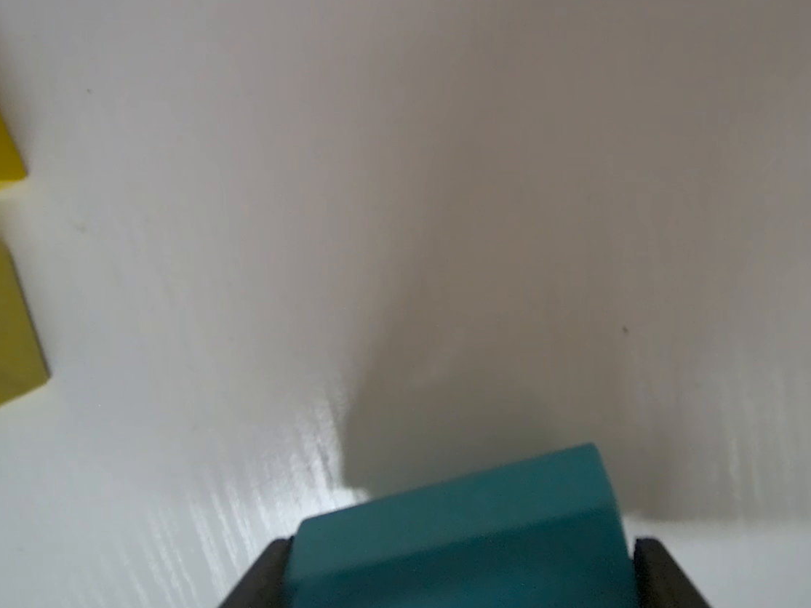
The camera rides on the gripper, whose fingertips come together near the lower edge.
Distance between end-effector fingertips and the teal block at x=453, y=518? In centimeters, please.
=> The straight-line distance between the gripper tips and the teal block at x=453, y=518 is 1.6 centimeters.
